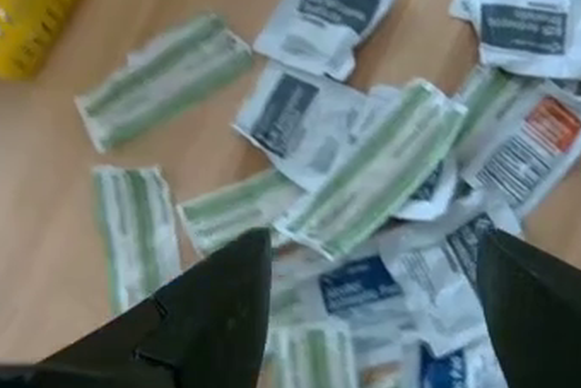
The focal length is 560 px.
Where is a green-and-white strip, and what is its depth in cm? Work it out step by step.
Location: (132, 190)
Edges: (105, 239), (172, 229)
Apparent span = sqrt((172 - 105)^2 + (239 - 229)^2) = 68 px
Actual span: about 3.2 cm
Distance from the camera = focal length * actual span / apparent span = 560 * 3.2 / 68 = 26.4 cm
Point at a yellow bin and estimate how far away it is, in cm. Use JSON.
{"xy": [24, 2], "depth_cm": 24.2}
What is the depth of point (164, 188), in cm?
24.9
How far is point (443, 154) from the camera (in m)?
0.227
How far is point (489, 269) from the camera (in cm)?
9.5
